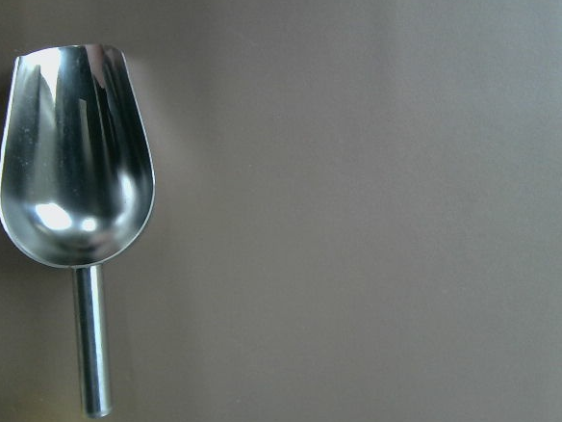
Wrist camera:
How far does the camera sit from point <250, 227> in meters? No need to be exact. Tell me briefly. 0.33 metres from the camera.
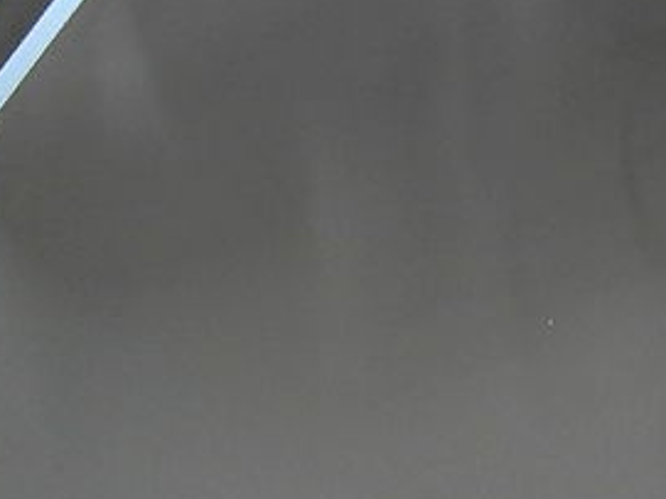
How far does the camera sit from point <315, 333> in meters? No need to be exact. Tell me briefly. 0.41 metres from the camera.
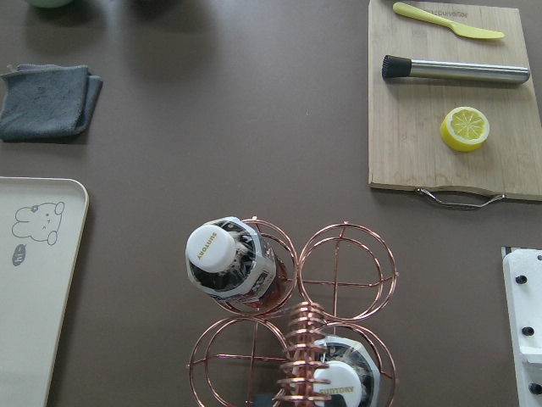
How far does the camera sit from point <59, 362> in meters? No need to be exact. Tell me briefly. 0.46 metres from the camera.
